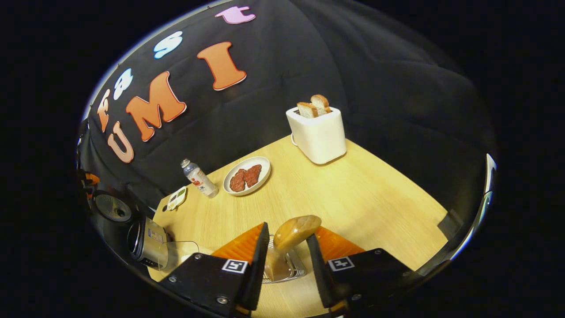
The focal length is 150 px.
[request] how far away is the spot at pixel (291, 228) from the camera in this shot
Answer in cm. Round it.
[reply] About 11 cm.
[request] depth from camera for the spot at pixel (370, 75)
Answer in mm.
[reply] About 415 mm.
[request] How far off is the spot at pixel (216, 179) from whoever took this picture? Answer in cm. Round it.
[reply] About 62 cm.
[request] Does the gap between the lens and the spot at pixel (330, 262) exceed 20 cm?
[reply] No.
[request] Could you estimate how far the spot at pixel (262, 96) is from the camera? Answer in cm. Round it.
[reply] About 62 cm.
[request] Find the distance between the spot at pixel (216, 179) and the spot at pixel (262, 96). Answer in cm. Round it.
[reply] About 51 cm.
